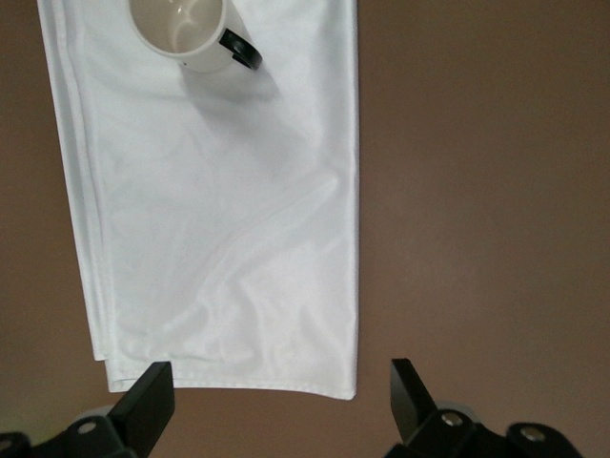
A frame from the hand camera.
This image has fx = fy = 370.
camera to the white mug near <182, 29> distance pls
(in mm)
418
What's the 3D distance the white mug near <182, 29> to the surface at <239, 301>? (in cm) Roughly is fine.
33
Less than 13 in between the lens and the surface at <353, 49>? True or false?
False.
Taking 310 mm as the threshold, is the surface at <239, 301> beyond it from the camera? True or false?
True.
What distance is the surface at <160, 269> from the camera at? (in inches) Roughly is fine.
19
